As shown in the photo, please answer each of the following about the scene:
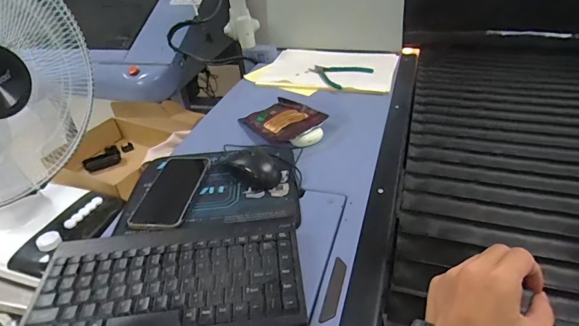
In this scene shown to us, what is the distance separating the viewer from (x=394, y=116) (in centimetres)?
74.3

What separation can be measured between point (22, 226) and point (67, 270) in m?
0.583

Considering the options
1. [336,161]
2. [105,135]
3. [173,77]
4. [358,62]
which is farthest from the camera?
[173,77]

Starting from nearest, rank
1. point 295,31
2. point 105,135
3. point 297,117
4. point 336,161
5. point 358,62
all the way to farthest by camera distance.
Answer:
point 336,161 < point 297,117 < point 358,62 < point 295,31 < point 105,135

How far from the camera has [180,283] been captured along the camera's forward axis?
41.2 centimetres

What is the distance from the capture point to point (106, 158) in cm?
114.5

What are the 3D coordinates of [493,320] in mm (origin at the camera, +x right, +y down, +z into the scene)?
(160, 124, 296)

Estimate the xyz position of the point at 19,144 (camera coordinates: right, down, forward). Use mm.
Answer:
(-581, -41, 812)

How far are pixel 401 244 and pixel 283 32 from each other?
76.9cm

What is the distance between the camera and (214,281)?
41.2 cm

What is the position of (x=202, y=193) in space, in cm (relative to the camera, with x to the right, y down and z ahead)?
(-13.1, 4.5, 57.1)

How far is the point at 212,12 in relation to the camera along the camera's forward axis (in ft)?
5.550

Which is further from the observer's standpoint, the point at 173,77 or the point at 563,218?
the point at 173,77

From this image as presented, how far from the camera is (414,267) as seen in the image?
0.443 metres

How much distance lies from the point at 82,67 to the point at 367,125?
0.639 m

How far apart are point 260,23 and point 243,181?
2.122 feet

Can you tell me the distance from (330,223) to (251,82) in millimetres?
488

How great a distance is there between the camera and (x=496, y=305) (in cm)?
29.8

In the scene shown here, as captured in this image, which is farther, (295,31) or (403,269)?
(295,31)

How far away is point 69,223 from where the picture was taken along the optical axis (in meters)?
0.850

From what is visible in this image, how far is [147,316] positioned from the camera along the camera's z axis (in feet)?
1.262

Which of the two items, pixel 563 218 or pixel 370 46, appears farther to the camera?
pixel 370 46

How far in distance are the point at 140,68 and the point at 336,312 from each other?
52.32 inches
